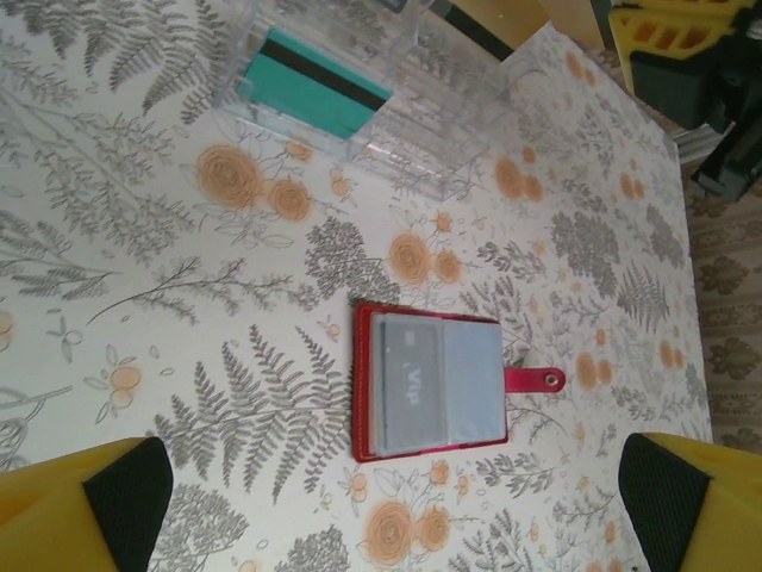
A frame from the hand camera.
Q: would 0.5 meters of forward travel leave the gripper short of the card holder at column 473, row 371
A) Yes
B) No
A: B
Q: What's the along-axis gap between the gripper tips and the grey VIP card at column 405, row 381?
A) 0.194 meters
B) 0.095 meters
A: A
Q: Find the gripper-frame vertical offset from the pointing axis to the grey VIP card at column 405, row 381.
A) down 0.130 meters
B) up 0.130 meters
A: A
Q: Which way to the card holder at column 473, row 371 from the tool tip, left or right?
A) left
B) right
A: B
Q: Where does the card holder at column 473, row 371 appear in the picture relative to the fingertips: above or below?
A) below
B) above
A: B
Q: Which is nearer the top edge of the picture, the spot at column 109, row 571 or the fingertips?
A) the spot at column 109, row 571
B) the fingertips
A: B
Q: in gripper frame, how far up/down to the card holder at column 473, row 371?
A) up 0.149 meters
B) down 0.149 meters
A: B
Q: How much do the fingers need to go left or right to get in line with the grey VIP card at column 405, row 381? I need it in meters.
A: Right 0.012 meters
